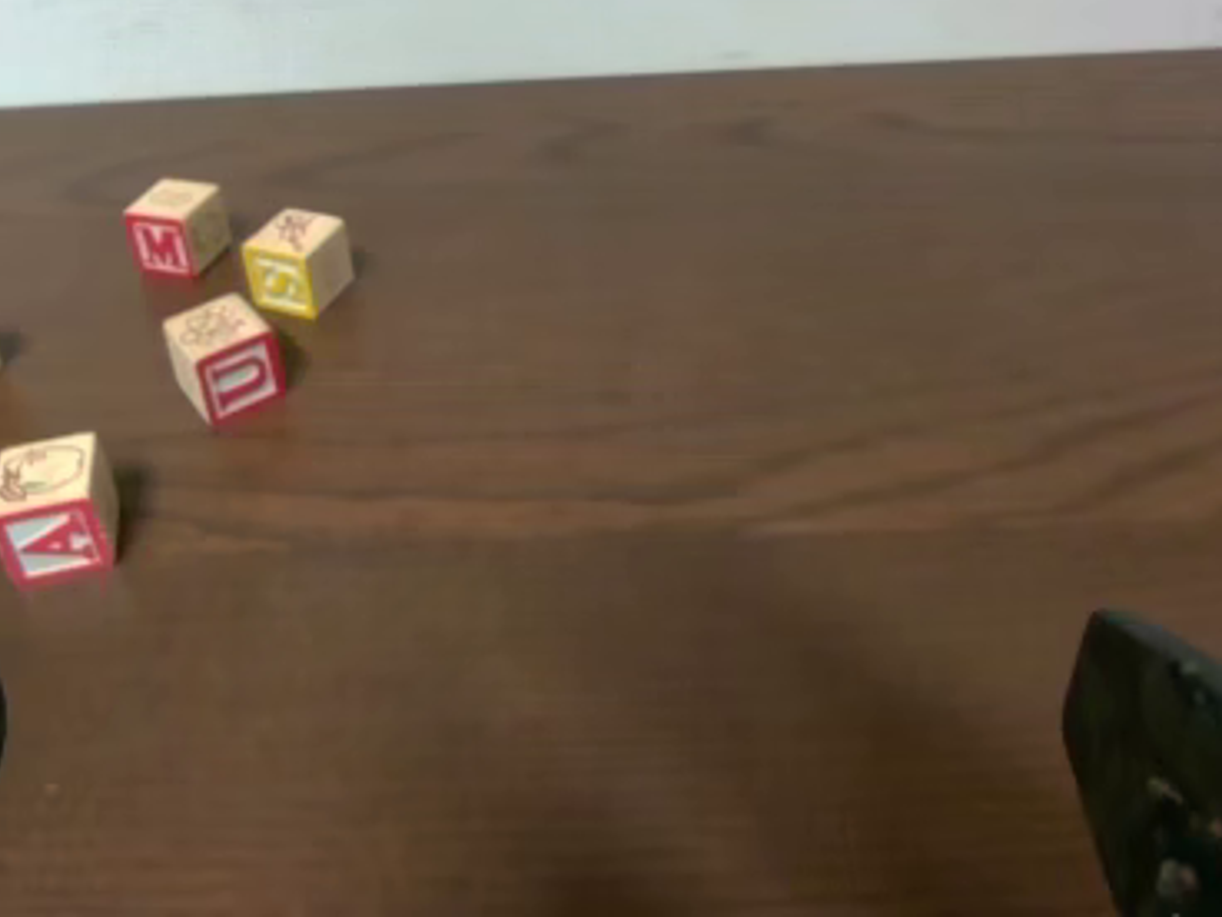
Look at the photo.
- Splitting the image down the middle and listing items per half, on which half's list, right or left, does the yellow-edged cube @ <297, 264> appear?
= left
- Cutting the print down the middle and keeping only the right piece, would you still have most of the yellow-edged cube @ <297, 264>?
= no
